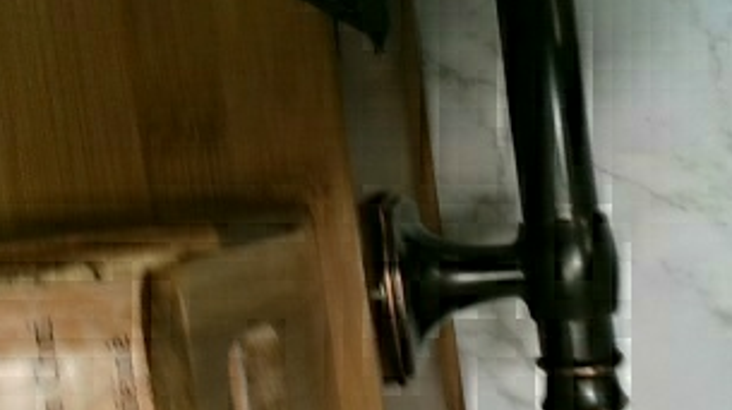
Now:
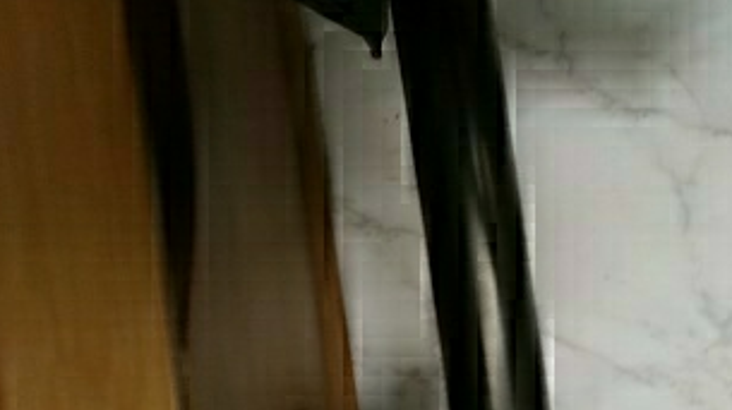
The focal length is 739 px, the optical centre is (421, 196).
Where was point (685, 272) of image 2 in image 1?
[715, 115]
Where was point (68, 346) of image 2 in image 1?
[270, 78]
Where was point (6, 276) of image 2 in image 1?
[228, 31]
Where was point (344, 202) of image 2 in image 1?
[432, 56]
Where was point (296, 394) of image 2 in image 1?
[398, 183]
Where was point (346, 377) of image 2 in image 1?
[430, 195]
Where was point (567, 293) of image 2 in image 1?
[614, 133]
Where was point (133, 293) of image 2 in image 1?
[313, 42]
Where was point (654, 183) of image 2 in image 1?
[692, 40]
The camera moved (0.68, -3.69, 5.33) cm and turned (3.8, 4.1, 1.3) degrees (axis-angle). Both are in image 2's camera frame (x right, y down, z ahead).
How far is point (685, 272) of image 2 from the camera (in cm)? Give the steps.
Match in image 1: (715, 115)
Lens distortion: small
Corrected for the turn = (715, 115) rotated by (-3.8, -4.1, -1.3) degrees = (653, 160)
Shift in y = 160 - 272 = -112 px
Pixels from centre = 160 - 196 = -36 px
Depth = (focal length * move down - pixels from centre * move ahead) / shift = (739 * (-3.69) - (-36) * 5.33) / (-112) = (-2726.91 - (-191.88)) / (-112) = -2535.03 / (-112) = 22.6 cm
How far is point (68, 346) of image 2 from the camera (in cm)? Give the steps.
Match in image 1: (270, 78)
Lens distortion: small
Corrected for the turn = (270, 78) rotated by (-3.8, -4.1, -1.3) degrees = (213, 130)
Shift in y = 130 - 346 = -216 px
Pixels from centre = 130 - 196 = -66 px
Depth = (focal length * move down - pixels from centre * move ahead) / shift = (739 * (-3.69) - (-66) * 5.33) / (-216) = (-2726.91 - (-351.78)) / (-216) = -2375.13 / (-216) = 11.0 cm
